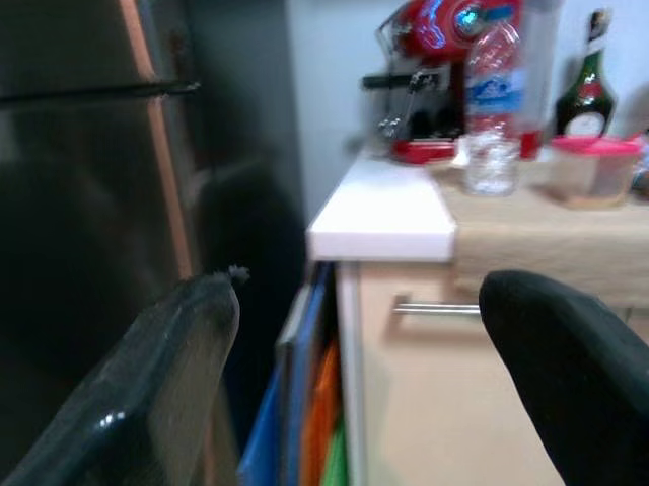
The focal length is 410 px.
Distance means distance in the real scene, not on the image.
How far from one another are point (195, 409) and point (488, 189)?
49.4 centimetres

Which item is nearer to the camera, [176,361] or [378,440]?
[176,361]

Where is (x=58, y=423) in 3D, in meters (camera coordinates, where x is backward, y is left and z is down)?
(-0.057, 0.037, 0.025)

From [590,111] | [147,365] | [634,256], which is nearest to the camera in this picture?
[147,365]

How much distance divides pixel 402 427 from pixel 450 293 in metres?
0.215

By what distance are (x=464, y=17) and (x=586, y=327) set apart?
0.682m

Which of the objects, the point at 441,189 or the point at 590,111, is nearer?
the point at 441,189

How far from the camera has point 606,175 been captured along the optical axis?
42.7 centimetres

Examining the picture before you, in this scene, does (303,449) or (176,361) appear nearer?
(176,361)

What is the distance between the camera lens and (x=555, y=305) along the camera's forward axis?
0.247ft

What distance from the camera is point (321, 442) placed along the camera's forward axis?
529 millimetres

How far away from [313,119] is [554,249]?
0.670 meters

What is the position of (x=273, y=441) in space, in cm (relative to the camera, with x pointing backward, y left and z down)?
(-43.6, 5.7, 21.0)

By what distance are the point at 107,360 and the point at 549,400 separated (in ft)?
0.252

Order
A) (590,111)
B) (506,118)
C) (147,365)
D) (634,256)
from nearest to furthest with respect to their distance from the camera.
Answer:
(147,365) → (634,256) → (506,118) → (590,111)

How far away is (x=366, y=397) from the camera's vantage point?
1.713 ft

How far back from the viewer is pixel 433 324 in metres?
0.454

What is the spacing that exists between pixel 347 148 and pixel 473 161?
461 millimetres

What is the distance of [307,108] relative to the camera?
931 millimetres

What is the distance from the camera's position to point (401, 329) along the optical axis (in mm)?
468

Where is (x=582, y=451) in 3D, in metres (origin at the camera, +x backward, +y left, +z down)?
(-0.068, -0.042, 0.034)

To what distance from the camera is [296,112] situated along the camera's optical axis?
911 mm

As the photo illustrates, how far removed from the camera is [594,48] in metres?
0.750
